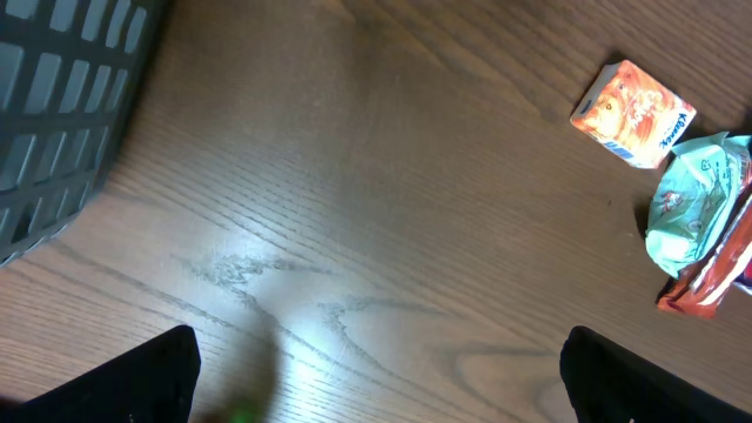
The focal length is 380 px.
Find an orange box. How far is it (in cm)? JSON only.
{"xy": [632, 115], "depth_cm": 28.3}
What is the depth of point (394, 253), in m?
0.320
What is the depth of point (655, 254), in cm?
31.5
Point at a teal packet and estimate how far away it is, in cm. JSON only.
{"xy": [706, 178], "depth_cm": 29.3}
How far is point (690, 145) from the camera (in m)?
0.304
